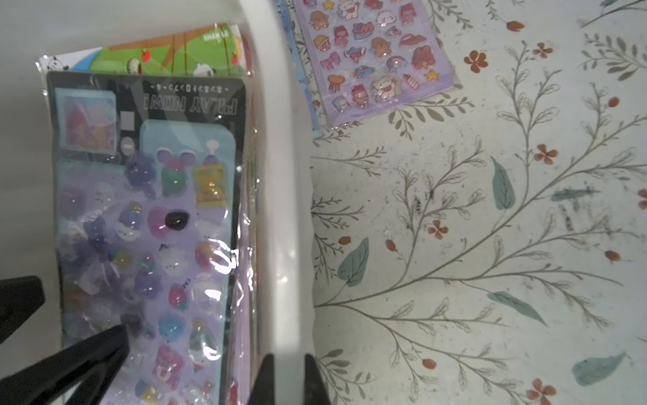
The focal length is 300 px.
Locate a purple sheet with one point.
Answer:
[364,25]

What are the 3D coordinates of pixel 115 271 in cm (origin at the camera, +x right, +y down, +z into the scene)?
(-8.3, 2.6, 11.3)

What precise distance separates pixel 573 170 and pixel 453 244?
0.305 feet

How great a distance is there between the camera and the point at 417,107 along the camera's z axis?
23.6cm

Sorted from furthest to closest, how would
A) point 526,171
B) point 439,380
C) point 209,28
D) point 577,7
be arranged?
point 577,7 > point 526,171 > point 439,380 > point 209,28

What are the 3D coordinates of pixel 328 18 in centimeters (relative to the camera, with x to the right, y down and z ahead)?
(0.3, -14.5, 25.6)

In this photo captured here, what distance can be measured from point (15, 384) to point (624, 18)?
1.261 feet

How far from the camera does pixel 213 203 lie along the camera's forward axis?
0.104 m

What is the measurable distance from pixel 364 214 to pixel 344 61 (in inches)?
4.62

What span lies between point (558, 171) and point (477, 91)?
0.242 ft

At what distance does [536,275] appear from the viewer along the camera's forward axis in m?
0.208

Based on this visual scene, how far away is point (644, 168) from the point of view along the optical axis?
22.0 cm

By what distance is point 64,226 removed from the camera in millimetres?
116

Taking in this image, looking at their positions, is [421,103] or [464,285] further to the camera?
[421,103]

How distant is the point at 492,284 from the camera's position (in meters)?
0.208

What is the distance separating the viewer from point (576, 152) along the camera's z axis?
22.4 centimetres

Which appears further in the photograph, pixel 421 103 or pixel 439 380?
pixel 421 103

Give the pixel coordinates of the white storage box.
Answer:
[286, 197]

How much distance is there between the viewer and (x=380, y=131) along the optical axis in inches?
9.18
